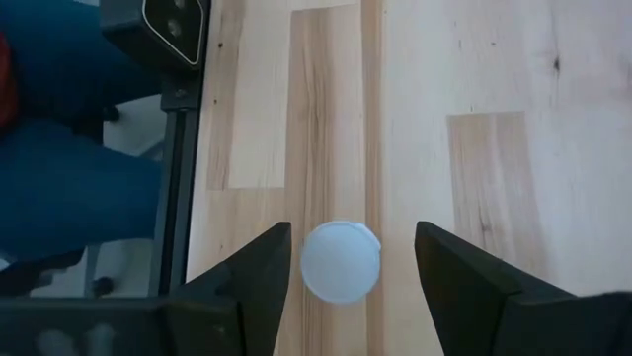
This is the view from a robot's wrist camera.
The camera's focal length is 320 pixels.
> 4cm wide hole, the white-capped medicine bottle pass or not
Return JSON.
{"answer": true}
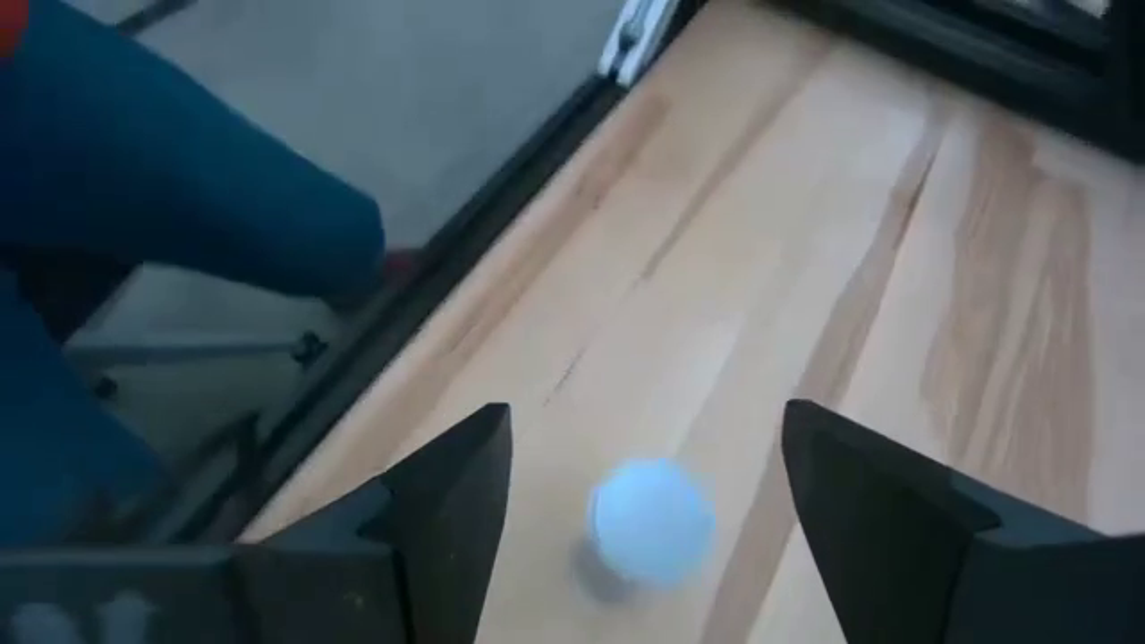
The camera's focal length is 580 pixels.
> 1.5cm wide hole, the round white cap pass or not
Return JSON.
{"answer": false}
